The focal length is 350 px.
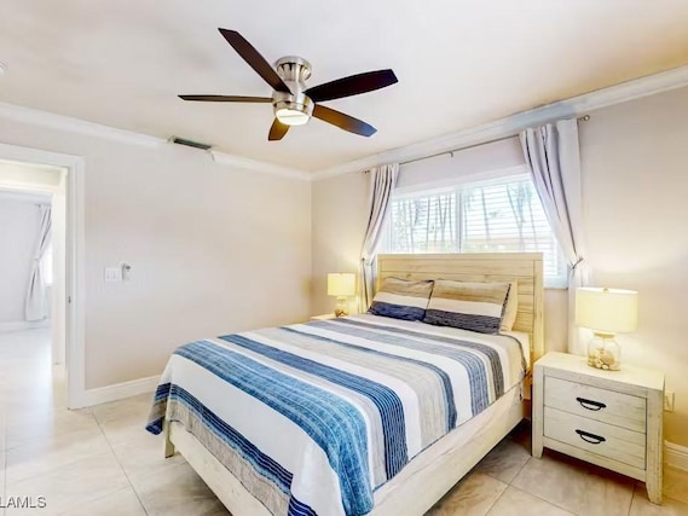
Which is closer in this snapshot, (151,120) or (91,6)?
(91,6)

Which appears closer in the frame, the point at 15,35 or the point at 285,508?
the point at 285,508

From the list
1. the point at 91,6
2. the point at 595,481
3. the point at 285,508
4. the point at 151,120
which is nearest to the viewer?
the point at 285,508

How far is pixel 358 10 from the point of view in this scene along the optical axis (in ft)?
5.46

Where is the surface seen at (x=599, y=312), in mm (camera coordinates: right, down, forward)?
(1538, 328, 2075)

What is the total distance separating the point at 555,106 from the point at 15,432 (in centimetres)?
473

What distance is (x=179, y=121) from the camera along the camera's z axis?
120 inches

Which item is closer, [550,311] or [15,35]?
[15,35]

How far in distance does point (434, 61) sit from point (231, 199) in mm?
2736

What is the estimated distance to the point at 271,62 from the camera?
6.84ft

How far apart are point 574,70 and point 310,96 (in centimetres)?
169

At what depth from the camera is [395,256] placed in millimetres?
3660

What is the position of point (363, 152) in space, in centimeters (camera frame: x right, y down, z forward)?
(22, -118, 389)

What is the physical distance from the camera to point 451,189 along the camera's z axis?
11.1ft

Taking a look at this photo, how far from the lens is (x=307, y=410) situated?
1325mm

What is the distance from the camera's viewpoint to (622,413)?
6.43ft

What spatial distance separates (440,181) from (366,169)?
101 cm

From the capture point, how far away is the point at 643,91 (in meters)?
2.28

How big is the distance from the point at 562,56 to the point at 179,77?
2.38 meters

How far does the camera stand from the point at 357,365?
1.79m

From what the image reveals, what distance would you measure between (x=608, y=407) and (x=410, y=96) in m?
2.37

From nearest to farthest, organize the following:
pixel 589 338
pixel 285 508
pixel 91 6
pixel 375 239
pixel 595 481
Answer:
pixel 285 508, pixel 91 6, pixel 595 481, pixel 589 338, pixel 375 239

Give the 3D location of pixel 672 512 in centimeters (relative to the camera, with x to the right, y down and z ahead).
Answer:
(170, 132, 178)
